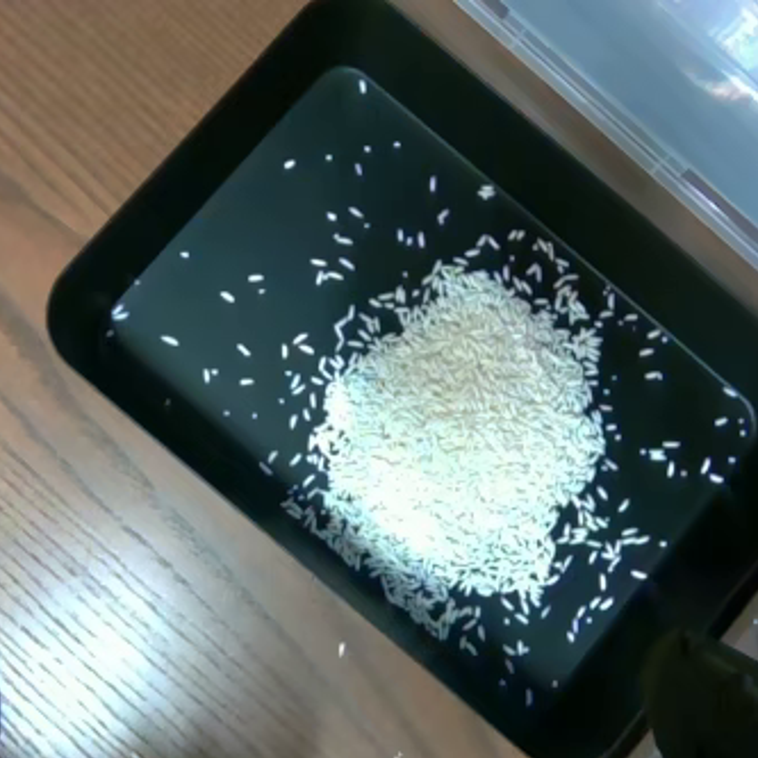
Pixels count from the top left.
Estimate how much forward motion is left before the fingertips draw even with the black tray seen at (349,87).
~28.0 centimetres.
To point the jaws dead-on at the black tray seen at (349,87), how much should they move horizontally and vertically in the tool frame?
1.4 centimetres right, 5.8 centimetres up.
